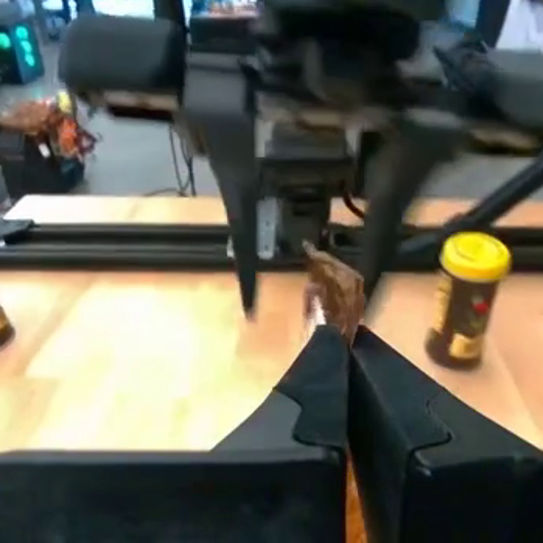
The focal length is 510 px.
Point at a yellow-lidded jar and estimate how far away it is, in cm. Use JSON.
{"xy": [473, 257], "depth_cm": 37.8}
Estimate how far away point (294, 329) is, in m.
0.470
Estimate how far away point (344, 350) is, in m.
0.090
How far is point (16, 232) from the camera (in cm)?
57.5
